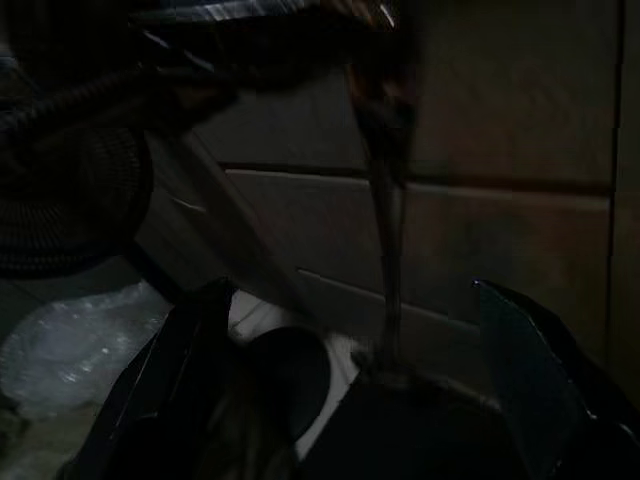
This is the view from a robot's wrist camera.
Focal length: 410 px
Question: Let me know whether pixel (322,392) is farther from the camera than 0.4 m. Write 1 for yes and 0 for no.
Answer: 1

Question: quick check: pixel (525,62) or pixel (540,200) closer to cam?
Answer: Pixel (525,62).

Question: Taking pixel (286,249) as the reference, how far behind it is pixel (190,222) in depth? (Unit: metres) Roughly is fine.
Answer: About 0.24 m.

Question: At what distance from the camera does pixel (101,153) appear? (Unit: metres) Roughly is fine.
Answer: About 0.60 m.

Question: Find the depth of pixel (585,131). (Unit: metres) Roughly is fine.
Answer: About 0.25 m.

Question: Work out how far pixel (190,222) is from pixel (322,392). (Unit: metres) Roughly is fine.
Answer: About 0.50 m.

